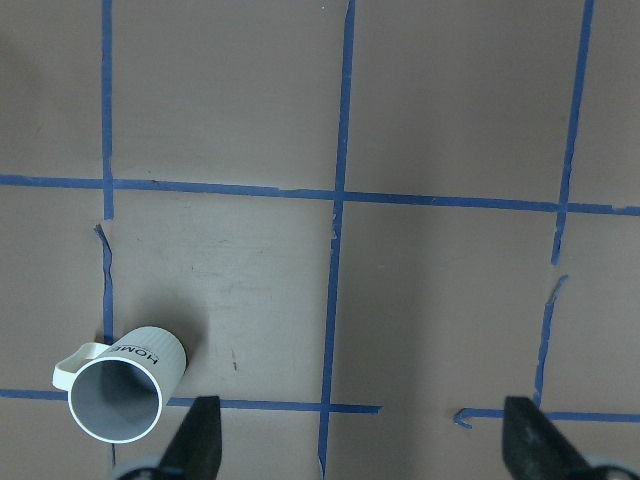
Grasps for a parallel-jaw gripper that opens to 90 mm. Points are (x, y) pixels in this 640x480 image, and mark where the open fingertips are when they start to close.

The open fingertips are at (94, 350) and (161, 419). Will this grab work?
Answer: Yes

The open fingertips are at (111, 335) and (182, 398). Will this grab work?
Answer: Yes

